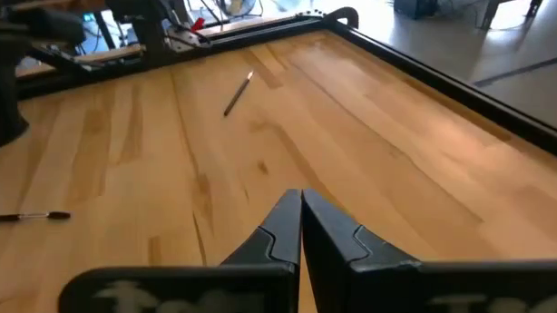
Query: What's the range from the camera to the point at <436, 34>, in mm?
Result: About 2681 millimetres.
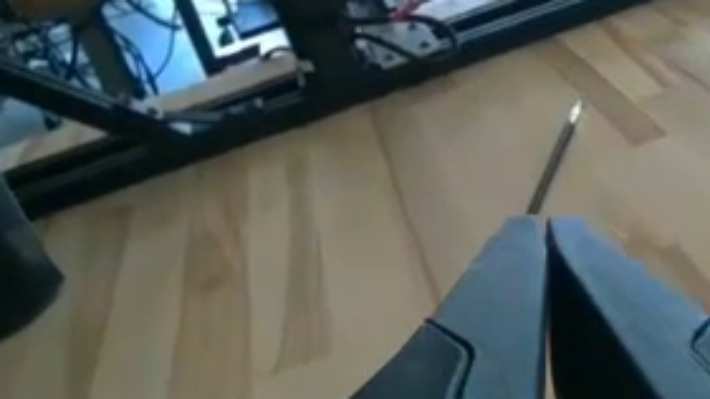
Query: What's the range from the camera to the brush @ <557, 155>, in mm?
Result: About 503 millimetres.
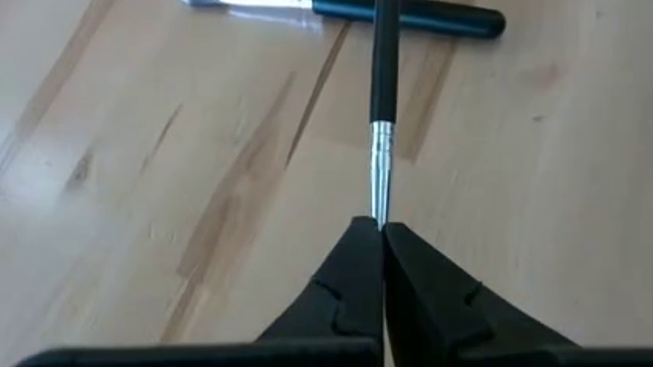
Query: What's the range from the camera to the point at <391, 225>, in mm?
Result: About 102 millimetres.
